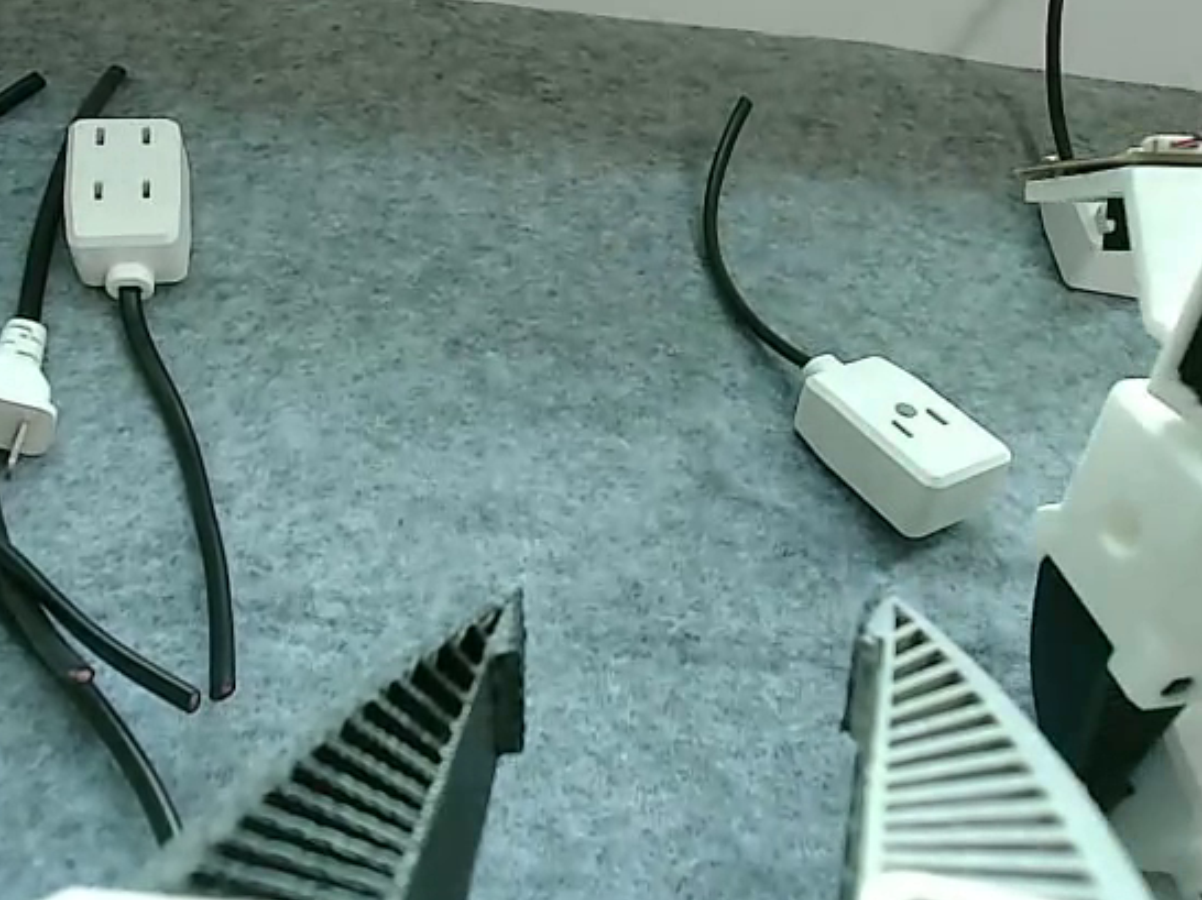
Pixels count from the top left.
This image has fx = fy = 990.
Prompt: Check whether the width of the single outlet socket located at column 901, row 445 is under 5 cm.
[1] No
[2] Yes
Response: [2]

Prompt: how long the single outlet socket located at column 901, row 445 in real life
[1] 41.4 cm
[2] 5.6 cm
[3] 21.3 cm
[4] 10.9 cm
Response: [2]

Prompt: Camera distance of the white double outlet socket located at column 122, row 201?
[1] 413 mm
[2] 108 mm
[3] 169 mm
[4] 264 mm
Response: [4]

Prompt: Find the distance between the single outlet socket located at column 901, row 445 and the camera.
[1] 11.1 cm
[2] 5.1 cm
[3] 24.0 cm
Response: [3]

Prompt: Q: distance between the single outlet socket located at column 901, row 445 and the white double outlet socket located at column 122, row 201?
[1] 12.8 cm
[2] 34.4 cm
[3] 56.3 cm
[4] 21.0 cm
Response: [4]

